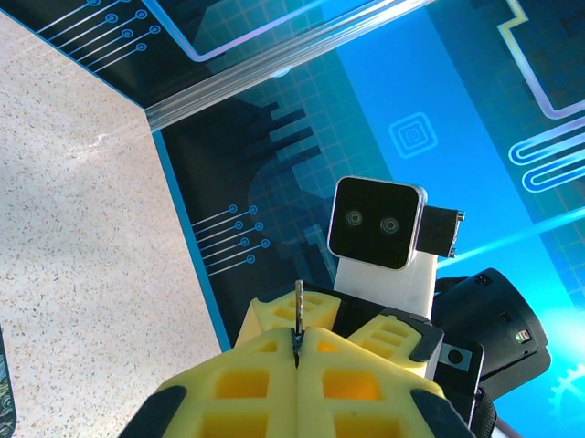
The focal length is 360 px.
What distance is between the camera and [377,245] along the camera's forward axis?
0.175m

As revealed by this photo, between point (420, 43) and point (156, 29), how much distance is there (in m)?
0.493

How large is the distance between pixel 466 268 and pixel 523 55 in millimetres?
415

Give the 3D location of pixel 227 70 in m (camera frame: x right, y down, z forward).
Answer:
(-0.135, -0.307, 0.734)

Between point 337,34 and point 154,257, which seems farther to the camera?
point 337,34

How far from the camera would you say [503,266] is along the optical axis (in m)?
0.624

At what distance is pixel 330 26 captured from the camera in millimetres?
708

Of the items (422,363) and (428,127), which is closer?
(422,363)

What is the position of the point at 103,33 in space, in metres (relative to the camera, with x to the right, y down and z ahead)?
(-0.293, -0.288, 0.546)

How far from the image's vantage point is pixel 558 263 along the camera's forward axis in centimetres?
60.7

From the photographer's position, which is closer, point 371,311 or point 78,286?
point 371,311

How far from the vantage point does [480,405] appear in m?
0.222

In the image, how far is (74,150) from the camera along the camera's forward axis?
46.3 centimetres

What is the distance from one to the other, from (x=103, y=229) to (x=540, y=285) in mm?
698

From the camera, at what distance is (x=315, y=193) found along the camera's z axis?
27.87 inches

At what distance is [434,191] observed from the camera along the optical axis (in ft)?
2.171

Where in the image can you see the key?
[298, 303]

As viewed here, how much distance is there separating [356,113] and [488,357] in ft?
1.898
